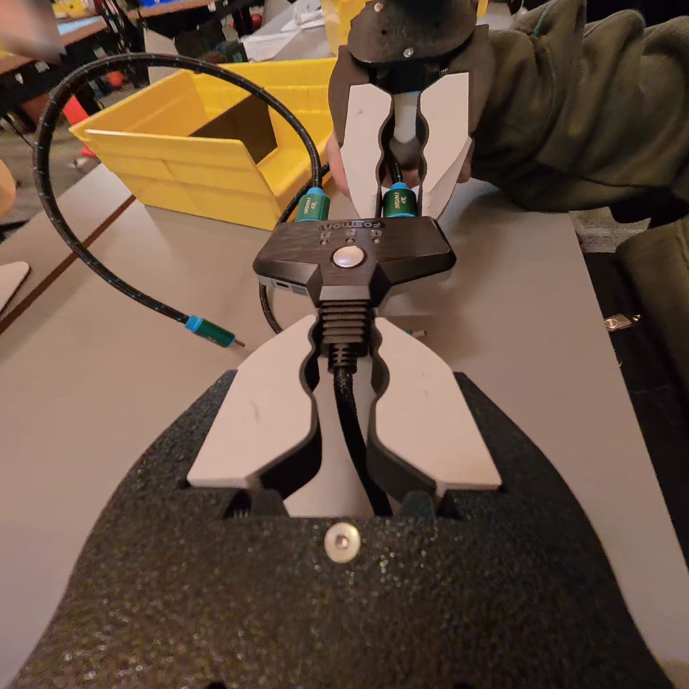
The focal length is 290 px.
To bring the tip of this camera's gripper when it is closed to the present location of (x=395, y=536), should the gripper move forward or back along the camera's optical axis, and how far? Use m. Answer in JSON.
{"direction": "back", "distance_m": 0.093}

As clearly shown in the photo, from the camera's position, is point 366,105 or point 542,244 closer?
point 366,105

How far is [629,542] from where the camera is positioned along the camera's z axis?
14.7 cm

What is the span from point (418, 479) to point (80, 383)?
325mm

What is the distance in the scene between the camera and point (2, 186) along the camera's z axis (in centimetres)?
29.7

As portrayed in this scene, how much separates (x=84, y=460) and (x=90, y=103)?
2.518 meters

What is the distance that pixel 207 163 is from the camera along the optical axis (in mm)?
296

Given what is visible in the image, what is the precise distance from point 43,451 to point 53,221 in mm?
184

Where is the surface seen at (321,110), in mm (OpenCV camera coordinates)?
(-31, -319, 394)

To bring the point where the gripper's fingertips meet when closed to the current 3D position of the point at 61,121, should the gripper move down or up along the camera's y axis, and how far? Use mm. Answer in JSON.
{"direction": "up", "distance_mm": 2553}

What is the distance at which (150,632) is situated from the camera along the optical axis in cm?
4.0

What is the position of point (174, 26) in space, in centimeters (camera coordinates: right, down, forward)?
(-142.1, -265.8, 241.8)

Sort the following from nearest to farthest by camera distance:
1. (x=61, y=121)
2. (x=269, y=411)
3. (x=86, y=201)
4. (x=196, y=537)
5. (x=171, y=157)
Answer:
(x=196, y=537) → (x=269, y=411) → (x=171, y=157) → (x=86, y=201) → (x=61, y=121)

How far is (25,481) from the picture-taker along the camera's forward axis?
0.718 feet

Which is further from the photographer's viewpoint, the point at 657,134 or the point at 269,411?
the point at 657,134

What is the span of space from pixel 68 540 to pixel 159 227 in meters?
0.361

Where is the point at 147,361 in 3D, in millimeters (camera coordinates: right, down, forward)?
(-182, 16, 267)

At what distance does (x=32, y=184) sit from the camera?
247.9cm

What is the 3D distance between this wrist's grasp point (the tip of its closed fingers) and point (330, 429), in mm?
95

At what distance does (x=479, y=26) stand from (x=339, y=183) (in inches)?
4.51

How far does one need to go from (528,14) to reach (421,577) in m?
0.368

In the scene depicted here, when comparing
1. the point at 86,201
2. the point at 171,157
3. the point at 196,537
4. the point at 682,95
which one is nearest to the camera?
the point at 196,537

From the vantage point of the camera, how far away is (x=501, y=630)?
4.0 centimetres

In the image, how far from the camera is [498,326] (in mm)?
231

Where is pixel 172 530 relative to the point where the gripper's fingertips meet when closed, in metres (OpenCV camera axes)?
(-0.031, 0.045, -0.089)

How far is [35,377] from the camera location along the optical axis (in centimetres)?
27.7

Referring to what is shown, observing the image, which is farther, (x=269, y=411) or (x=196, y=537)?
(x=269, y=411)
